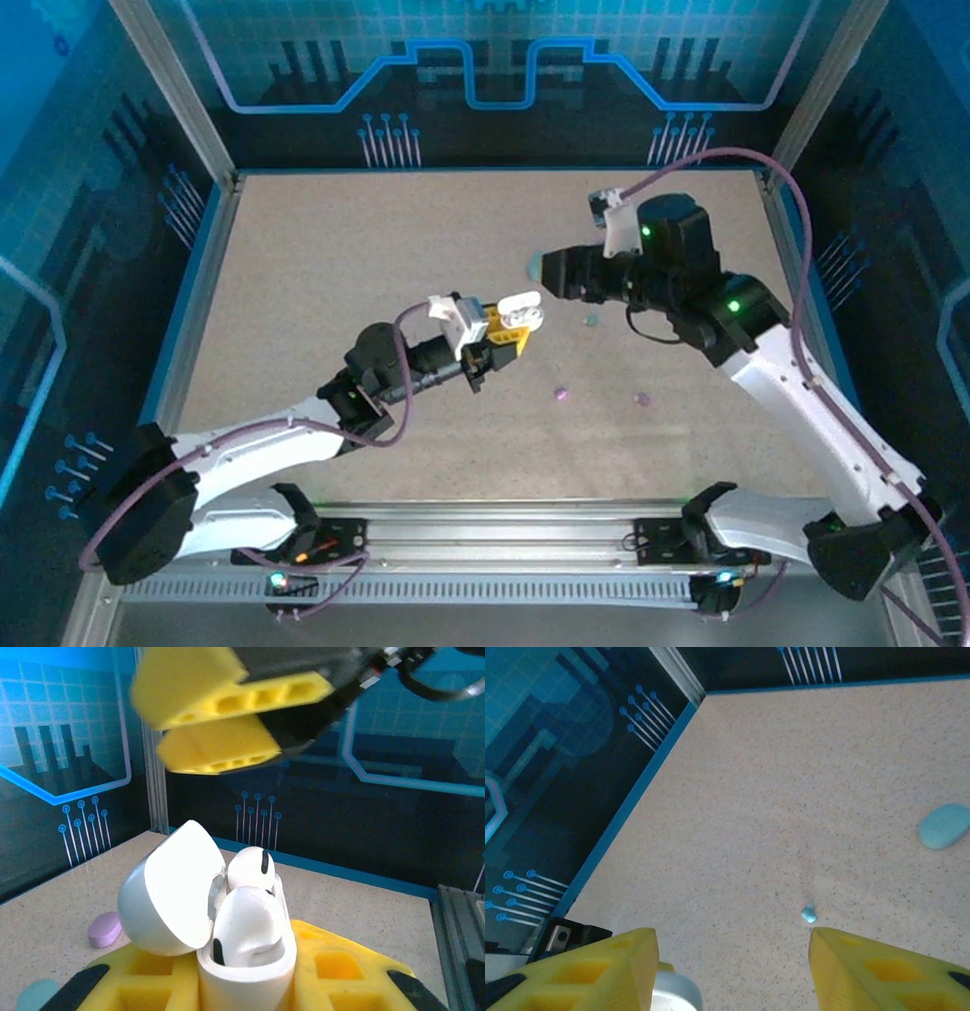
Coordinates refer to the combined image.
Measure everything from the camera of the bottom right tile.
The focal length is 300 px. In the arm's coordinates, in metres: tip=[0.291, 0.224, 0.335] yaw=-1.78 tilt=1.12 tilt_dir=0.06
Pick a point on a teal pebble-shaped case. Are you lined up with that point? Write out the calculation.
Teal pebble-shaped case: at (944, 826)
Spot straight below the gripper: (870, 1004)
Error right in the image: about 0.132 m
Error up in the image: about 0.178 m
Image right, in the arm's axes = (cos(yaw), sin(yaw)) = (cos(-1.78), sin(-1.78)) = (-0.208, -0.978)
Image up, in the arm's axes = (-sin(yaw), cos(yaw)) = (0.978, -0.208)
Move = error right * image right + error up * image up = 0.132 * (-0.208, -0.978) + 0.178 * (0.978, -0.208) = (0.147, -0.166) m
New position = tip + move = (0.291, 0.224) + (0.147, -0.166) = (0.438, 0.058) m
Length of the move = sqrt(0.147^2 + (-0.166)^2) = 0.222 m
Lined up (within 0.02 m)? 0.222 >= 0.02, so no
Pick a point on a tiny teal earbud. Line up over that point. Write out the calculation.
Tiny teal earbud: at (809, 913)
Spot straight below the gripper: (870, 1004)
Error right in the image: about -0.050 m
Error up in the image: about 0.107 m
Image right, in the arm's axes = (cos(yaw), sin(yaw)) = (cos(-1.78), sin(-1.78)) = (-0.208, -0.978)
Image up, in the arm's axes = (-sin(yaw), cos(yaw)) = (0.978, -0.208)
Move = error right * image right + error up * image up = -0.050 * (-0.208, -0.978) + 0.107 * (0.978, -0.208) = (0.115, 0.027) m
New position = tip + move = (0.291, 0.224) + (0.115, 0.027) = (0.406, 0.251) m
Length of the move = sqrt(0.115^2 + 0.027^2) = 0.118 m
Lined up before the move (within 0.02 m)? 0.118 >= 0.02, so no
